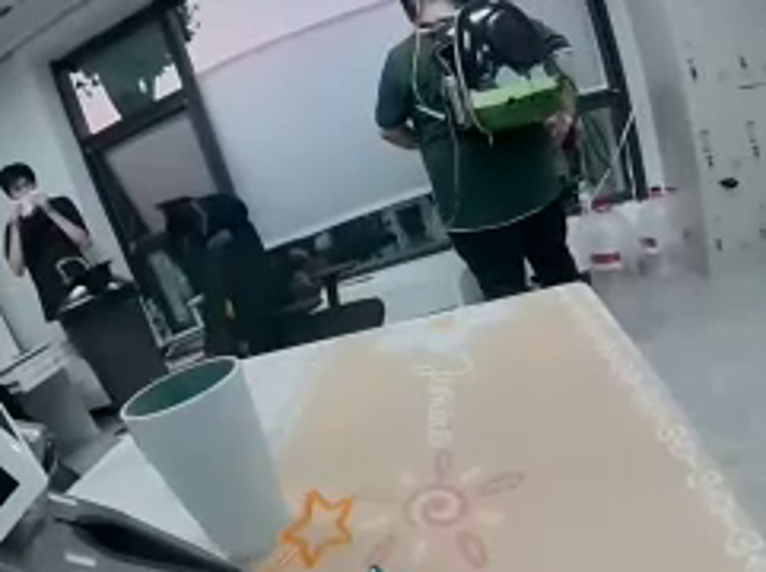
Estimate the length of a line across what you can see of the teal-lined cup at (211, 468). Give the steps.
Actual size ≈ 6.1 cm
Edge pixels: (173, 488), (264, 442)
Apparent size = √((264 - 173)² + (488 - 442)²) = 102 px
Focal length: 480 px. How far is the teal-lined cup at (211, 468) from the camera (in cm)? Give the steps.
Distance from the camera = focal length × actual size / apparent size = 480 × 6.1 / 102 = 28.7 cm
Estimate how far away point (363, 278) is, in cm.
306.9
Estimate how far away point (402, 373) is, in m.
0.51
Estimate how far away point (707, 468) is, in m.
0.24
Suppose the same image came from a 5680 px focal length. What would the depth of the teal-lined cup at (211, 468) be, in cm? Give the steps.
Distance from the camera = focal length × actual size / apparent size = 5680 × 6.1 / 102 = 339.7 cm
